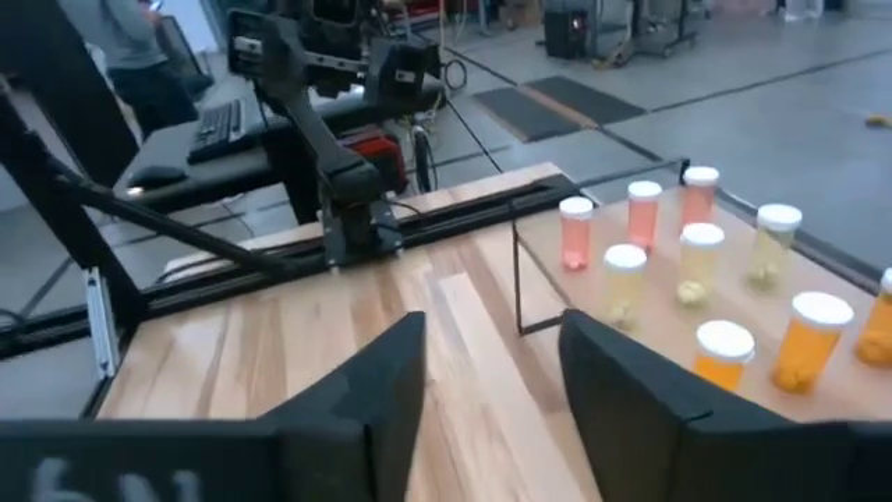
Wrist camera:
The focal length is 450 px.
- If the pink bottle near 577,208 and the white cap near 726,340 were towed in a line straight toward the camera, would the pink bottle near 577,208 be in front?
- No
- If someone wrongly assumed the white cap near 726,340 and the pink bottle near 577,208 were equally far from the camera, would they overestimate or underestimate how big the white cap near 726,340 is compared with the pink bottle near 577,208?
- Overestimate
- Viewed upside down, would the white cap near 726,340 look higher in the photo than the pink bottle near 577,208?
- Yes
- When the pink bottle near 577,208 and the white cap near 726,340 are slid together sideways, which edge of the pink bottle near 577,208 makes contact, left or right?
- Right
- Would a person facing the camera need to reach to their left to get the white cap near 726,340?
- Yes
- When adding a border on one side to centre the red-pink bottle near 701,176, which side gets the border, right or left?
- Right
